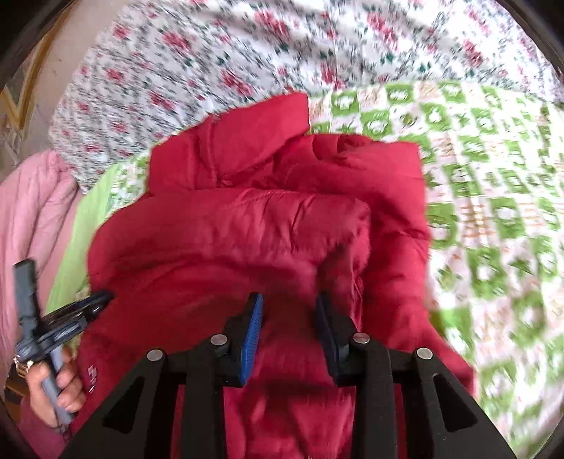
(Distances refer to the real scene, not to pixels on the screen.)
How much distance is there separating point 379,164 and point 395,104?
0.525 feet

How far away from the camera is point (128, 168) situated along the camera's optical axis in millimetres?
380

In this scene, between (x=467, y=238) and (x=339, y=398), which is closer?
(x=339, y=398)

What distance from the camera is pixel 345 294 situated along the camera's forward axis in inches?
4.24

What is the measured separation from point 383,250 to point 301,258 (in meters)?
0.053

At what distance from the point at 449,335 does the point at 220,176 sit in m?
0.272

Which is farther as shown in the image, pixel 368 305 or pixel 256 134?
pixel 256 134

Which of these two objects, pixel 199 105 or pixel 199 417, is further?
pixel 199 105

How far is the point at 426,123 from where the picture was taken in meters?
0.192

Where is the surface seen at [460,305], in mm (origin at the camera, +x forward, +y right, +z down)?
(117, 129, 47)

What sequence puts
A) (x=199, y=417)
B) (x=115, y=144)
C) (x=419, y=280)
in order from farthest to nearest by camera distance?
(x=115, y=144), (x=419, y=280), (x=199, y=417)

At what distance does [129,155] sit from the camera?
0.391m

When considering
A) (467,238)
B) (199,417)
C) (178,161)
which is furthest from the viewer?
(178,161)

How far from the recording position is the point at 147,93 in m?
0.260

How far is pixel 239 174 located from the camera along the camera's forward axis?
0.768ft

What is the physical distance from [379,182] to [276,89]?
0.251 m

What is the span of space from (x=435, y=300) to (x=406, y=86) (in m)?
0.272

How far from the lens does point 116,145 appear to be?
35.8 cm

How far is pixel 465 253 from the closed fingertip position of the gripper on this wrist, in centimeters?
14.9

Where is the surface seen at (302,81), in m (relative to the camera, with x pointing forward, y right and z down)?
(0.258, 0.025, -0.238)

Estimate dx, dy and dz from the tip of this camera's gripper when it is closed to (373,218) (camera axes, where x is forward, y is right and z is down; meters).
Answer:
(0.007, 0.057, -0.052)

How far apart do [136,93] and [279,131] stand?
30.5 centimetres

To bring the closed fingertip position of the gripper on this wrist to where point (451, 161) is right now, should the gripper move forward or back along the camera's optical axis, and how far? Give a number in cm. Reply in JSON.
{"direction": "forward", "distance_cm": 4.1}

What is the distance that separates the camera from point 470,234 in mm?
136

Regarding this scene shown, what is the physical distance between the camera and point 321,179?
142 millimetres

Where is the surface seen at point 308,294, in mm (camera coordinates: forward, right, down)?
(117, 13, 29)

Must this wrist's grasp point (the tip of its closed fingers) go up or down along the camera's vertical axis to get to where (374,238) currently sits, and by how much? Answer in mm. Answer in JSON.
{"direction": "up", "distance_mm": 38}
